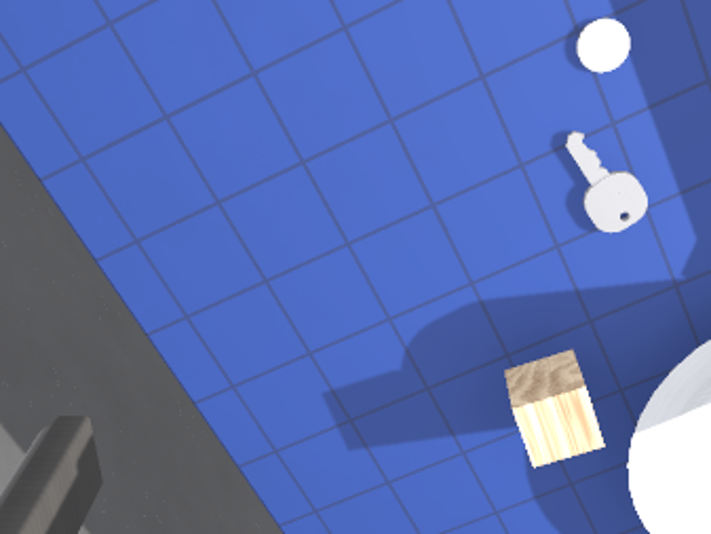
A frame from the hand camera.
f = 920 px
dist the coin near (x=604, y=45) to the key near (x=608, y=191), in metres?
roughly 0.058 metres
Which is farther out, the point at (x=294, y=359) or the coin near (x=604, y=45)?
the point at (x=294, y=359)
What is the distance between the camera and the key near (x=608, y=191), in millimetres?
roughly 366 millimetres
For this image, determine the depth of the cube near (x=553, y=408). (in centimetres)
roughly 37.6 centimetres
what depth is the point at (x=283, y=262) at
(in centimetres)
roughly 38.9 centimetres
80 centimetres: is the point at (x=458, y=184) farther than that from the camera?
no
